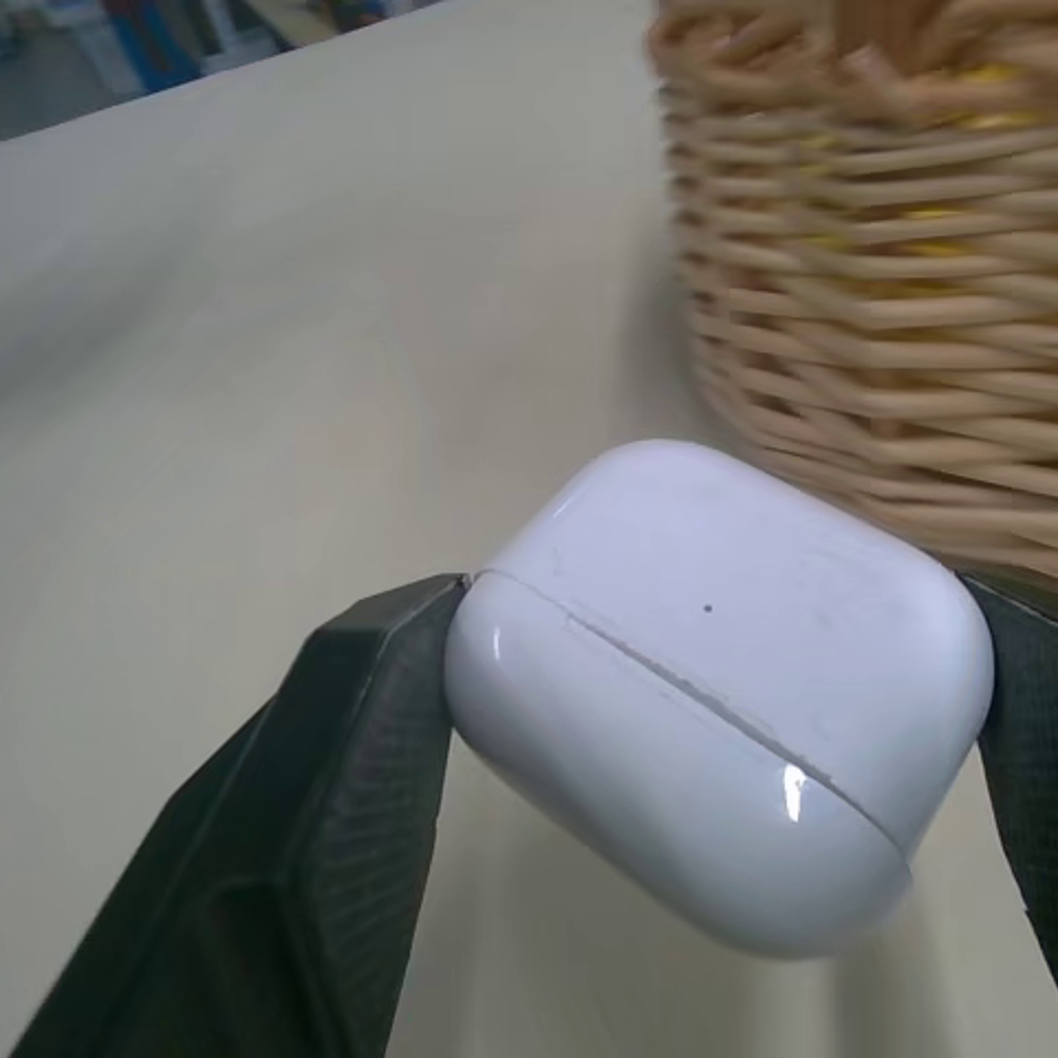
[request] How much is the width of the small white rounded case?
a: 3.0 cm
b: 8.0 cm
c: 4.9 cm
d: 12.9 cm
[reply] c: 4.9 cm
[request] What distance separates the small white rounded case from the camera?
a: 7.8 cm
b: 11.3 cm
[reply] a: 7.8 cm
